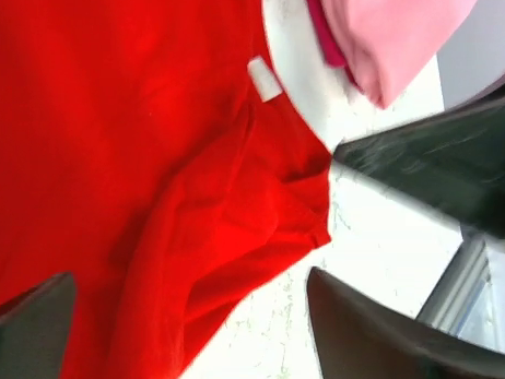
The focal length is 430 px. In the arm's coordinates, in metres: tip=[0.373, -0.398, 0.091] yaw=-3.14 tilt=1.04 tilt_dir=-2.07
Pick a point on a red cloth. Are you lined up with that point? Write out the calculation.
Red cloth: at (45, 119)
Spot straight below the gripper: (95, 265)
Gap right in the picture ≈ -0.025 m
Gap up in the picture ≈ 0.064 m
Picture right, in the arm's axes = (cos(yaw), sin(yaw)) = (cos(-3.14), sin(-3.14)) = (-1.000, -0.002)
Picture up, in the arm's axes = (-sin(yaw), cos(yaw)) = (0.002, -1.000)
Move = gap right × picture right + gap up × picture up = -0.025 × (-1.000, -0.002) + 0.064 × (0.002, -1.000) = (0.025, -0.064) m
Target = tip + move = (0.373, -0.398) + (0.025, -0.064) = (0.398, -0.462) m
Distance to move = √(0.025² + (-0.064)²) = 0.069 m
Lined up (within 0.02 m)? 0.069 ≥ 0.02, so no
